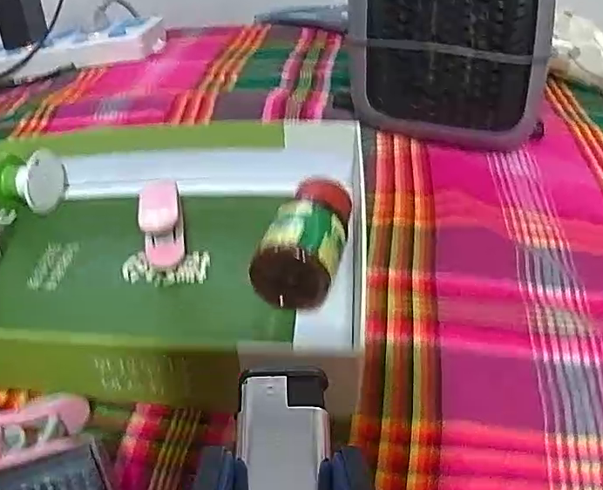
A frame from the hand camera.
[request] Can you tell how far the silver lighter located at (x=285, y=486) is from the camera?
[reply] about 109 mm
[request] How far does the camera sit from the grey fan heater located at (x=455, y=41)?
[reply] about 272 mm
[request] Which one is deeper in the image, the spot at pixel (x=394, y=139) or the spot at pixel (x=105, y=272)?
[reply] the spot at pixel (x=394, y=139)
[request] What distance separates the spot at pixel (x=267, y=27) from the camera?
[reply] about 530 mm
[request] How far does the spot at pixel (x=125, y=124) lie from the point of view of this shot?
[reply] about 353 mm
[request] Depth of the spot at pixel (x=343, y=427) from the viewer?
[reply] about 169 mm
